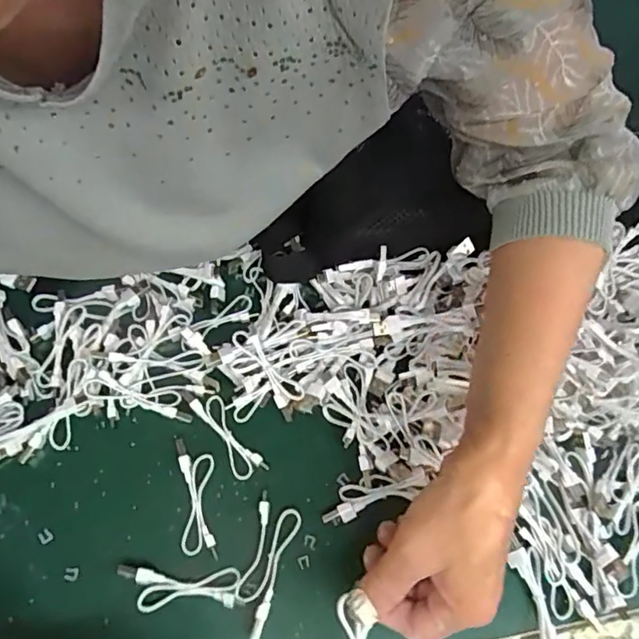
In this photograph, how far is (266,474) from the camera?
1.281 feet

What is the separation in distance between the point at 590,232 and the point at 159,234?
253mm

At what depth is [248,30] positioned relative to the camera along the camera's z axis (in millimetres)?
234

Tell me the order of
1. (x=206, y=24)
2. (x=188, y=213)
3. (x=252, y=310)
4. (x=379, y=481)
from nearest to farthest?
(x=206, y=24) → (x=188, y=213) → (x=379, y=481) → (x=252, y=310)

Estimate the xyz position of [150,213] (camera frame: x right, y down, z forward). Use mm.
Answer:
(-99, -62, 326)

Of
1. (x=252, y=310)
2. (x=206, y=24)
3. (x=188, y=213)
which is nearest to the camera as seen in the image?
(x=206, y=24)

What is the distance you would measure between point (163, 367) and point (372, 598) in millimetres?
213

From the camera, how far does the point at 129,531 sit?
37.3 cm

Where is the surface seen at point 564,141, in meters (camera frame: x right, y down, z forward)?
(0.139, -0.101, 0.316)

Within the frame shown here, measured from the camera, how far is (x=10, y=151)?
25.1 cm

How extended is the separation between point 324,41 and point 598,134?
17.5 cm

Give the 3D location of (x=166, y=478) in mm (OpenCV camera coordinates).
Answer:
(-106, 110, 387)

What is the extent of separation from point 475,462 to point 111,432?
25.1 cm

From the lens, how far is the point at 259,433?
0.40 meters

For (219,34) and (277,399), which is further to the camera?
(277,399)

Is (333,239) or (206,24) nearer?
(206,24)

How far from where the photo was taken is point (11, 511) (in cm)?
37.0

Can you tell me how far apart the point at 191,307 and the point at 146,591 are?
0.650 ft

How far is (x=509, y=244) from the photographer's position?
34.7 centimetres

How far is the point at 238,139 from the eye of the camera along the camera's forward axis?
0.975 ft

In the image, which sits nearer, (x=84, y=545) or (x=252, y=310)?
(x=84, y=545)

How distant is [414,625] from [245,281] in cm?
26.8

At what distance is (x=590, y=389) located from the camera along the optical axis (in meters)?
0.39
